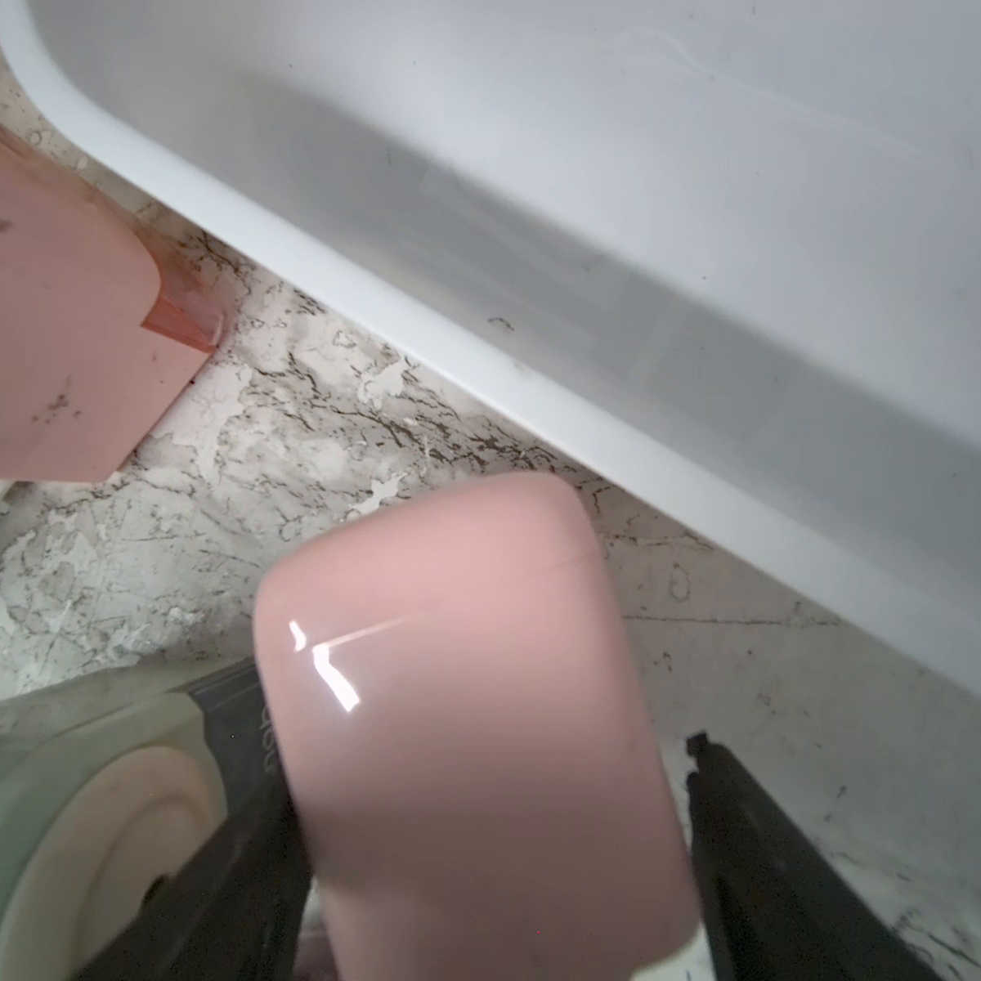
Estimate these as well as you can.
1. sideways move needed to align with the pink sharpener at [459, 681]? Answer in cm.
left by 0.6
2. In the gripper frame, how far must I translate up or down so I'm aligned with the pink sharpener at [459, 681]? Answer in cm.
up by 3.1
